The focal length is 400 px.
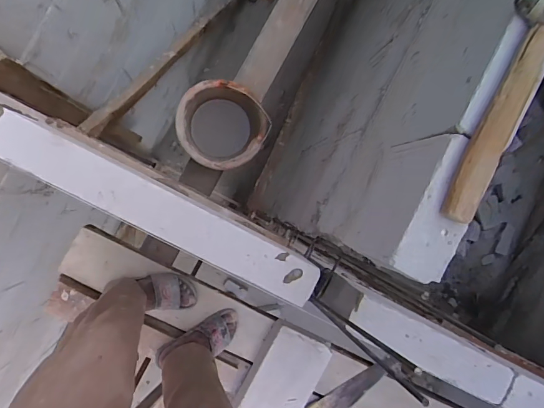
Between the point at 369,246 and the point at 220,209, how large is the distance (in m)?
0.391

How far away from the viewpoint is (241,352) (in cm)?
137.3

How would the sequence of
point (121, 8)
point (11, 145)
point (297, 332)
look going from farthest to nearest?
point (121, 8), point (297, 332), point (11, 145)

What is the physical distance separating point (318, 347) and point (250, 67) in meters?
0.956

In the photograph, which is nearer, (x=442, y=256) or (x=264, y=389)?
(x=442, y=256)

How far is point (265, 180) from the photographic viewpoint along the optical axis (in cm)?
159.3

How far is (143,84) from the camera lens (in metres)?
1.752

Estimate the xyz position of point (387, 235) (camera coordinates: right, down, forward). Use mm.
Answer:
(155, 42, 531)

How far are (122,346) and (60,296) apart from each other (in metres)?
0.580

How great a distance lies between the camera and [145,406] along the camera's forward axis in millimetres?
1904

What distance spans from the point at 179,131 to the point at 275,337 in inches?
28.13

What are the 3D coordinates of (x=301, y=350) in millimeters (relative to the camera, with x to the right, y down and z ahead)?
(95, 472, 1270)

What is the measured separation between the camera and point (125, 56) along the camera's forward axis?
1.599 metres

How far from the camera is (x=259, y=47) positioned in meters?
1.357

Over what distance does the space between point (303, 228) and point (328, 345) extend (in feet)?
1.750

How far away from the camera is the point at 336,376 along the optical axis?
4.442ft

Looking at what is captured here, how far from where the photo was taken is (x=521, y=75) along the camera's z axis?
18.78 inches

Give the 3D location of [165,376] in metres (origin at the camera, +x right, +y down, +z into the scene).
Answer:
(-0.290, 0.467, 1.068)

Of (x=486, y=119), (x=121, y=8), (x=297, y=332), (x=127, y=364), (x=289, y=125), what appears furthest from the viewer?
(x=289, y=125)

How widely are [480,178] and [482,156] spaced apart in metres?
0.027

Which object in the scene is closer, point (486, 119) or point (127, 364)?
point (486, 119)

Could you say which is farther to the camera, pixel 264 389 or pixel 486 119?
pixel 264 389

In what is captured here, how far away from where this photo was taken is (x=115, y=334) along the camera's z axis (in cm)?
73.2
